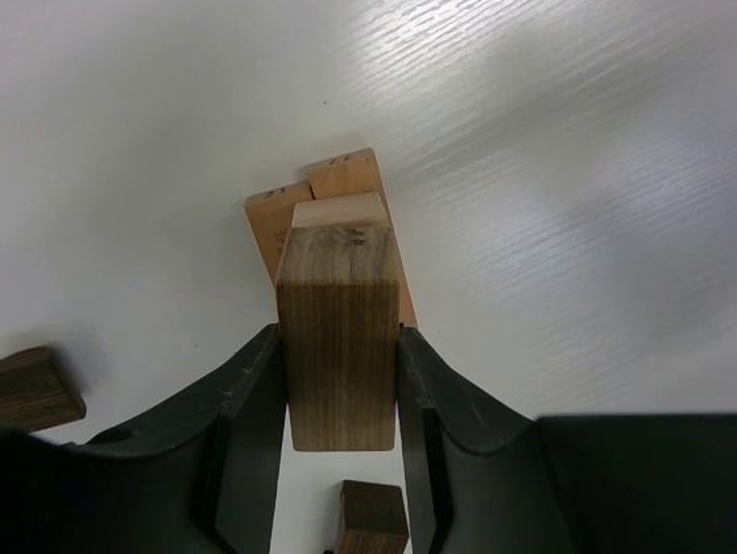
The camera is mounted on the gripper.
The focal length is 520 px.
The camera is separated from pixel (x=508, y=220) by 20.5 cm.
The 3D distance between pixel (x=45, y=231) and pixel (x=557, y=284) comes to 20.4 cm.
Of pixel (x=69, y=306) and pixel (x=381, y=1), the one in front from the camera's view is pixel (x=381, y=1).
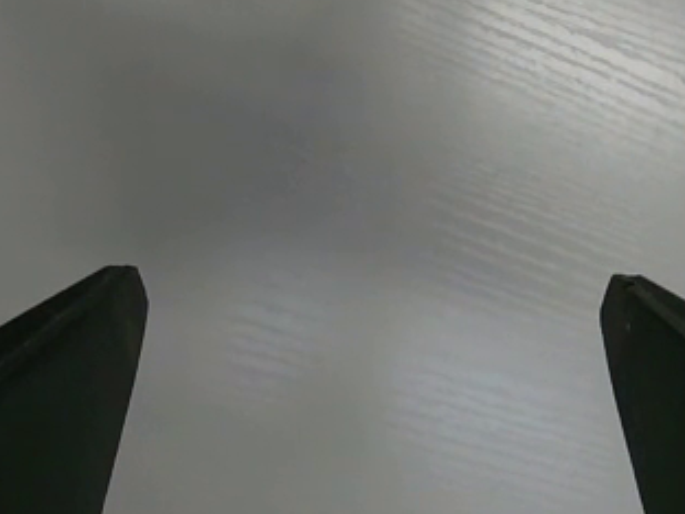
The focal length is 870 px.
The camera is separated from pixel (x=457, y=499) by 29.9 cm.
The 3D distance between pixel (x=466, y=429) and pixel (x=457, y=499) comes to 2.6 cm.
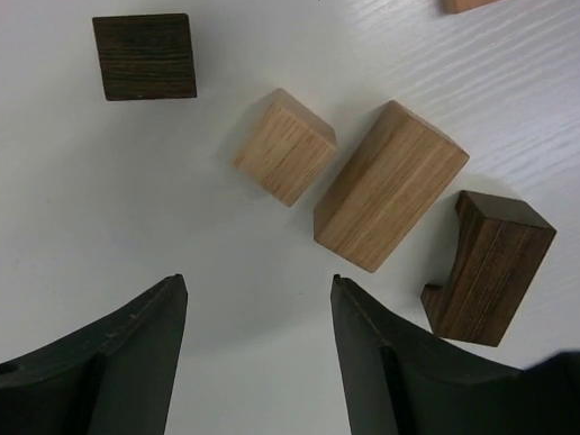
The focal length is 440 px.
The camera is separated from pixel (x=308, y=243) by 20.9 cm.
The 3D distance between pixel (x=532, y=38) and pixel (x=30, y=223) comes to 23.4 cm.
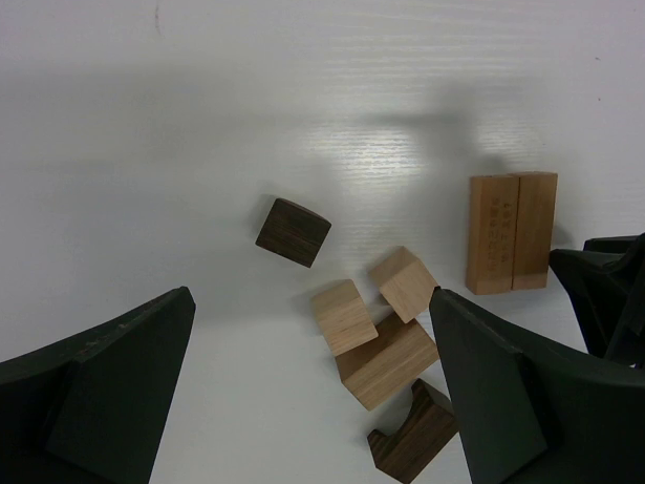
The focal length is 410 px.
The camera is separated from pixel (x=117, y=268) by 24.7 cm.
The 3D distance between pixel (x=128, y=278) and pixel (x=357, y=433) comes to 18.8 cm.
